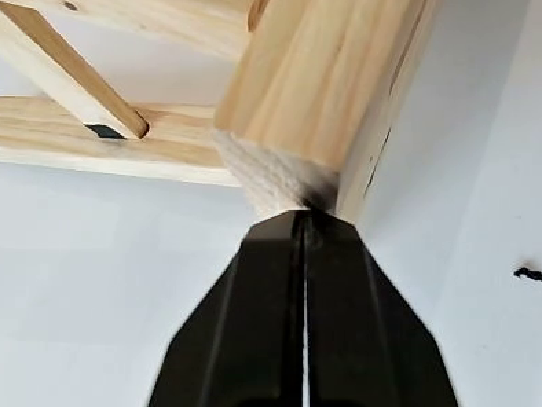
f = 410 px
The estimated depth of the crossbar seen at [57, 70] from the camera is 7 inches.
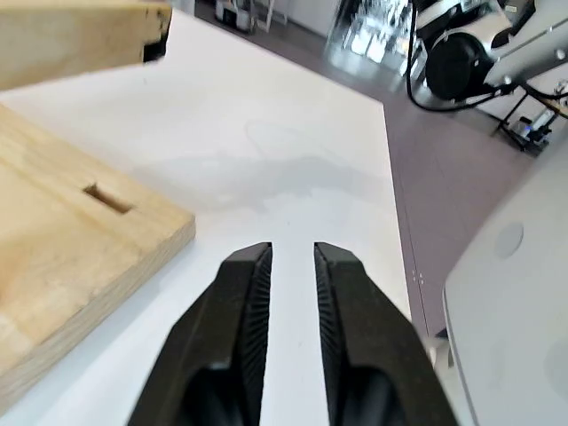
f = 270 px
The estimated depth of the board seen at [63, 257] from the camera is 6 inches.
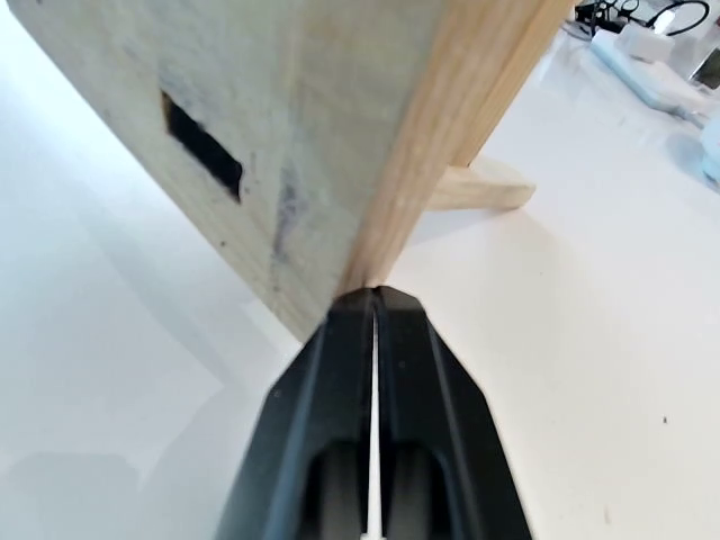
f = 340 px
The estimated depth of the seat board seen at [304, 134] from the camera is 3 inches.
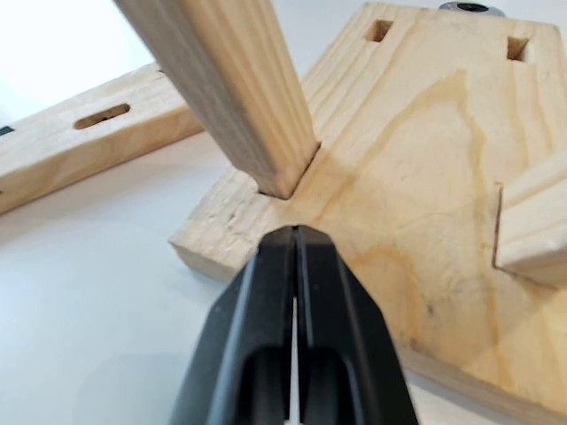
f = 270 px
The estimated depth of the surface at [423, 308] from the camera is 3 inches.
